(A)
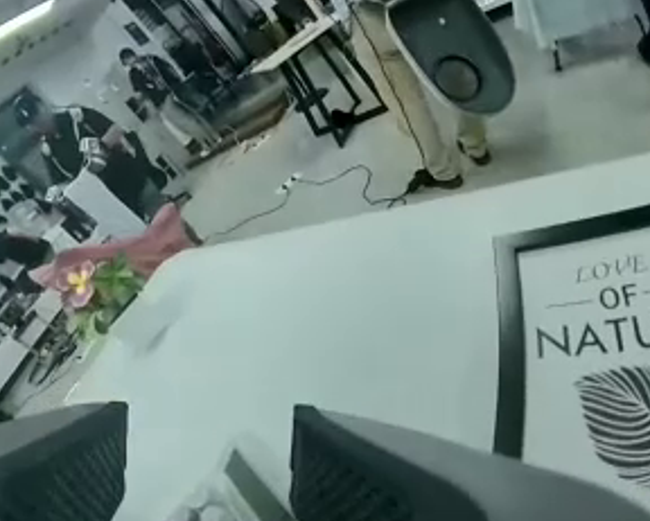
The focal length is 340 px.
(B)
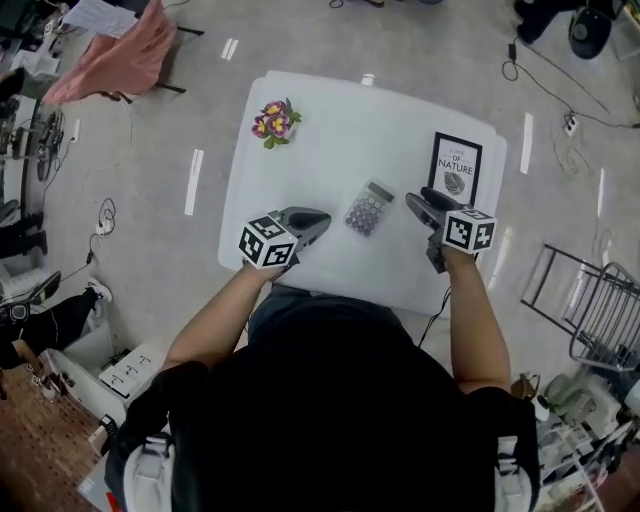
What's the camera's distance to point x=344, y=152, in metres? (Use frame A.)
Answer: Somewhere near 2.33 metres.
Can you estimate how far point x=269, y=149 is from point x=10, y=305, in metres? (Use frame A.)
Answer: Around 3.45 metres, point to point.
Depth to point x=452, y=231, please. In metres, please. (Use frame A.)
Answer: About 0.31 metres from the camera.
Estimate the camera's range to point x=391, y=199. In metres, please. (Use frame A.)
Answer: 1.75 metres from the camera.
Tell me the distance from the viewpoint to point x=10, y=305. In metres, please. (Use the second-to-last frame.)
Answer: Depth: 2.79 metres.
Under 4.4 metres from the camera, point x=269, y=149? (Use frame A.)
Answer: yes
